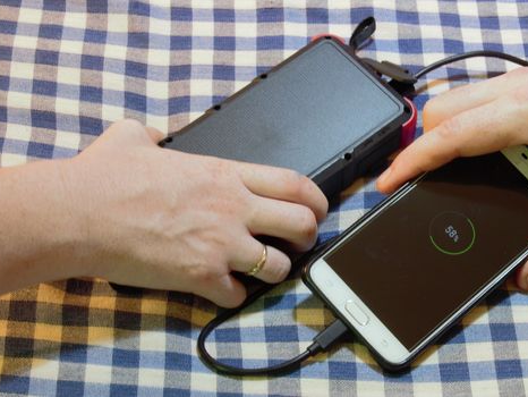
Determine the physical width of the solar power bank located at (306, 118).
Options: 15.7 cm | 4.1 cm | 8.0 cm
8.0 cm
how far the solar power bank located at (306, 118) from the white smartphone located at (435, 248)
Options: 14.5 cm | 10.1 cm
10.1 cm
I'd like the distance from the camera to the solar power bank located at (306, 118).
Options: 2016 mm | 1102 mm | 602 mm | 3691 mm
602 mm
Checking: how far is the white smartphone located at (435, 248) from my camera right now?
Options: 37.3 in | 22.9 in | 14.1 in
22.9 in
